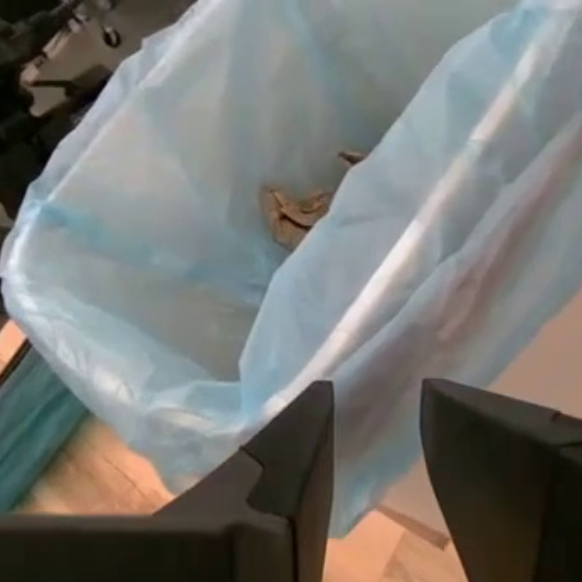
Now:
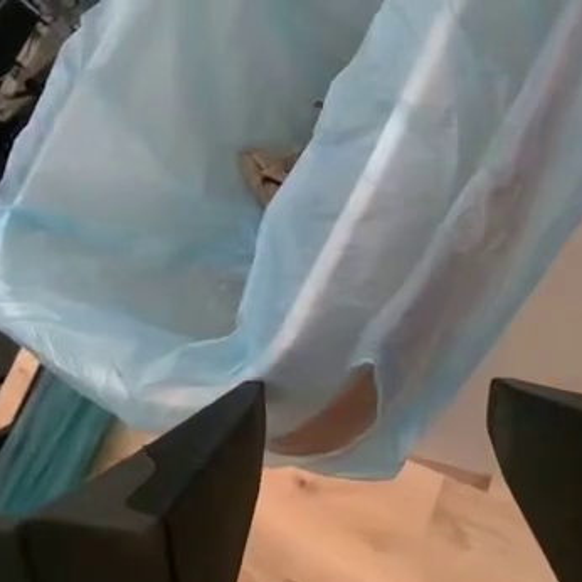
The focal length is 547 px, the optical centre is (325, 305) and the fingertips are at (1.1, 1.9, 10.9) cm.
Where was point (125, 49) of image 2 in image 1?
[180, 75]
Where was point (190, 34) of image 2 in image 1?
[240, 72]
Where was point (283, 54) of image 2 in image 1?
[320, 103]
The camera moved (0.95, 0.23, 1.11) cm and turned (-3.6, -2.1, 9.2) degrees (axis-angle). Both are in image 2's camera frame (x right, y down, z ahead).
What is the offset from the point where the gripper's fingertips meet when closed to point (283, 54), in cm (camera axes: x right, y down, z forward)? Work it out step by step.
Match in image 1: (320, 103)
Lens distortion: small
With the camera's turn undone = (320, 103) rotated by (3.6, 2.1, -9.2) degrees = (304, 65)
Shift in x = 304 - 283 = 21 px
Pixels from centre = 304 - 325 = -21 px
Depth = (focal length * move right - pixels from centre * move ahead) / shift = (547 * 0.95 - (-21) * 1.11) / 21 = (519.65 - (-23.31)) / 21 = 542.96 / 21 = 25.9 cm
Right of the camera = (x - centre x) * depth / focal length = (283 - 325) * 25.9 / 547 = -2.0 cm
Down from the camera = (y - centre y) * depth / focal length = (54 - 305) * 25.9 / 547 = -11.9 cm
From the fingertips = (right, down, depth) - fingertips = (-2.0, -11.9, 25.9) - (1.1, 1.9, 10.9) = (-3.1, -13.8, 15.0) cm
Between the fingers? no
